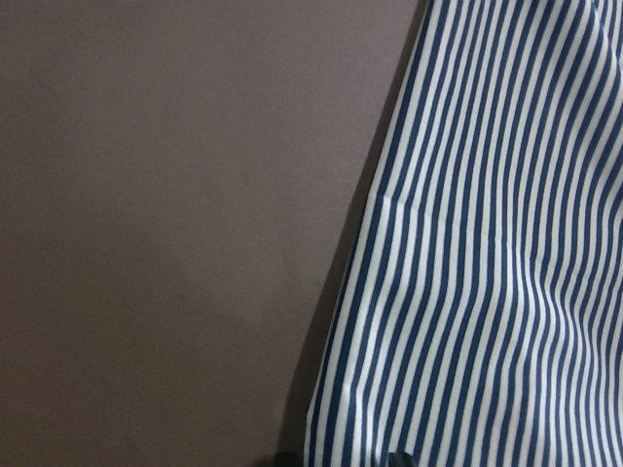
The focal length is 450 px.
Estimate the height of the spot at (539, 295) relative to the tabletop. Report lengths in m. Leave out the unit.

0.000

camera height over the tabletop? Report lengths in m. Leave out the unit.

0.156

